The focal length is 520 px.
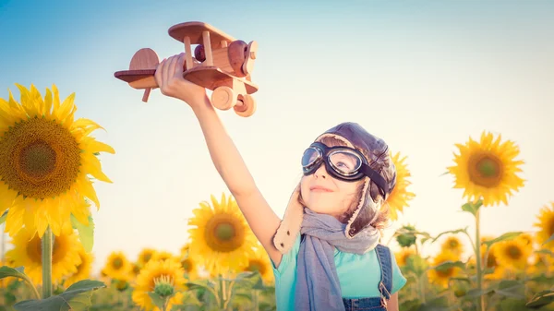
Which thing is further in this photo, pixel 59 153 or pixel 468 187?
pixel 468 187

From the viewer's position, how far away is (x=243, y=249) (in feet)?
15.7

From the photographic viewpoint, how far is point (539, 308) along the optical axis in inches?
161

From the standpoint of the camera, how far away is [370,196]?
9.95 ft

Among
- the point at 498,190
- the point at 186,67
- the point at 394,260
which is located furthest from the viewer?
the point at 498,190

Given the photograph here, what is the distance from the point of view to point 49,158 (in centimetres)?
279

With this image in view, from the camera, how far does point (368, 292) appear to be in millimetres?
2885

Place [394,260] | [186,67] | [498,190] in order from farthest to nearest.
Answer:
1. [498,190]
2. [394,260]
3. [186,67]

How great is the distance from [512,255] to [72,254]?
5.32 meters

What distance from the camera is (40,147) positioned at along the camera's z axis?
2770 millimetres

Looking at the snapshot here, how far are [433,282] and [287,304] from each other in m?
4.35

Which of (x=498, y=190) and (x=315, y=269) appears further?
(x=498, y=190)

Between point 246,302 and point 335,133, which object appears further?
point 246,302

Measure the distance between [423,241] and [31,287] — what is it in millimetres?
3515

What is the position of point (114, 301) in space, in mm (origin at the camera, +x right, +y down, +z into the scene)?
(-1969, 1773, 6297)

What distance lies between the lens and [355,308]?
2.79 m

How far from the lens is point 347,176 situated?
2881 mm

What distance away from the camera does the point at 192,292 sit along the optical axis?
586 centimetres

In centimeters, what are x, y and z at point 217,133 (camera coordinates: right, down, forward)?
(-30, -11, 265)

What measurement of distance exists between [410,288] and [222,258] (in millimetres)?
2960

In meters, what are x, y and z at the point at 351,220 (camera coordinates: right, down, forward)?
(0.41, 0.35, 2.84)

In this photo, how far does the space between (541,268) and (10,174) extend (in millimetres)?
6694

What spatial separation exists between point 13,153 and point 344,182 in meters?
1.79
